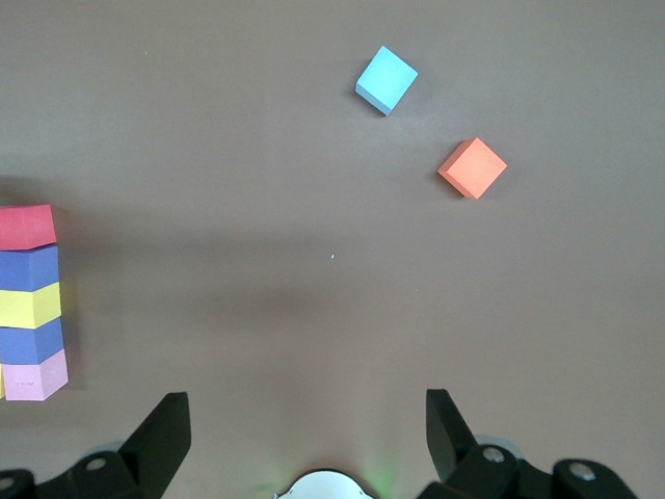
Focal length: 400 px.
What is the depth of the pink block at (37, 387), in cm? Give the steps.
True size: about 5.9 cm
Edge pixels: (32, 365), (41, 401)
Size in the image = sqrt((41 - 32)^2 + (401 - 365)^2) = 37 px
Depth = focal length * true size / size in the image = 400 * 5.9 / 37 = 63.8 cm
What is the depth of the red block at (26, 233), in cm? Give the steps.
True size: about 6.6 cm
Edge pixels: (25, 205), (28, 249)
Size in the image = sqrt((28 - 25)^2 + (249 - 205)^2) = 44 px
Depth = focal length * true size / size in the image = 400 * 6.6 / 44 = 60.0 cm
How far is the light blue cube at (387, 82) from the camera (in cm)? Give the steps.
True size: about 5.8 cm
Edge pixels: (368, 68), (403, 94)
Size in the image = sqrt((403 - 368)^2 + (94 - 68)^2) = 44 px
Depth = focal length * true size / size in the image = 400 * 5.8 / 44 = 52.7 cm
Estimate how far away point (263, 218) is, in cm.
63.6
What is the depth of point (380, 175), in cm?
61.9
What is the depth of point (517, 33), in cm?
57.3
